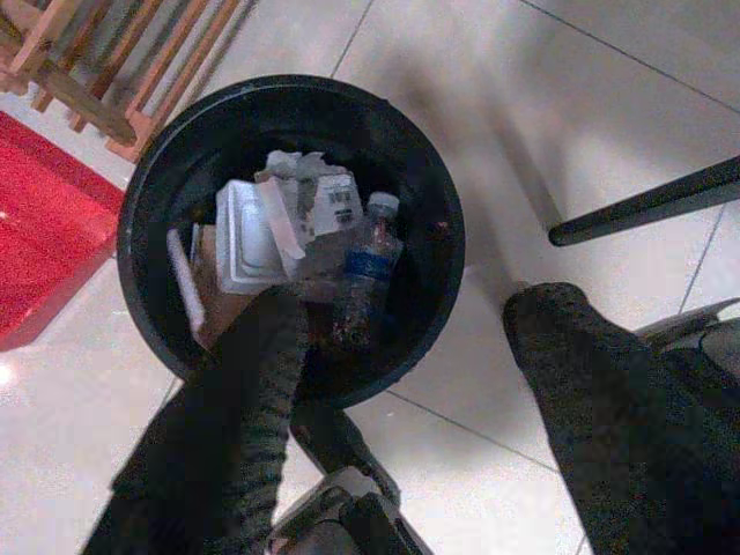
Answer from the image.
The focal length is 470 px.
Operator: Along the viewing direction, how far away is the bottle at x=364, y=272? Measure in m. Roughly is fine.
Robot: Looks like 0.50 meters.
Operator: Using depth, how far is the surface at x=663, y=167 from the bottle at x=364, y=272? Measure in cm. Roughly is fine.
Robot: 44 centimeters
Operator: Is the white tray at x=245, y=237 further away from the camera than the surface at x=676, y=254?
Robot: no
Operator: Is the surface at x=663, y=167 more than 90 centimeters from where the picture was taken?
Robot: no
